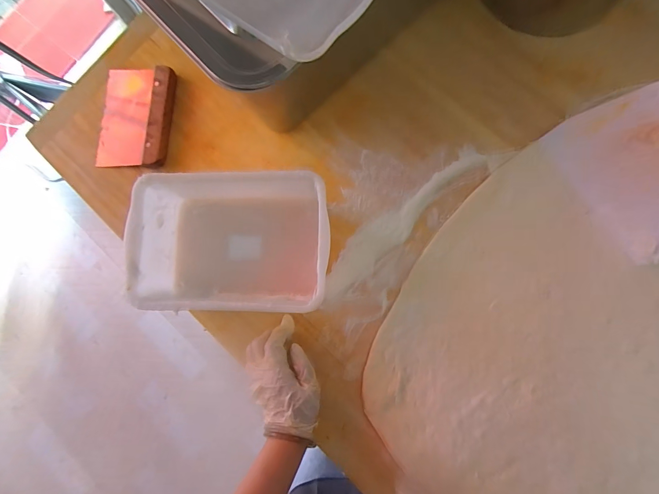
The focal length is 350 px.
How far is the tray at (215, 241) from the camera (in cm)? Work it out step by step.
Edges: (124, 241), (330, 241)
Physical size parallel to the image plane ≈ 25.0 cm
Size in the image = 330 - 124 = 206 px
Distance from the camera = focal length · physical size / size in the image = 350 · 25.0 / 206 = 42.5 cm
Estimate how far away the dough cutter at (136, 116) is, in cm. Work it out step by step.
Edges: (144, 69), (129, 167)
Physical size parallel to the image plane ≈ 14.0 cm
Size in the image = √((144 - 129)² + (167 - 69)²) = 99 px
Distance from the camera = focal length · physical size / size in the image = 350 · 14.0 / 99 = 49.5 cm
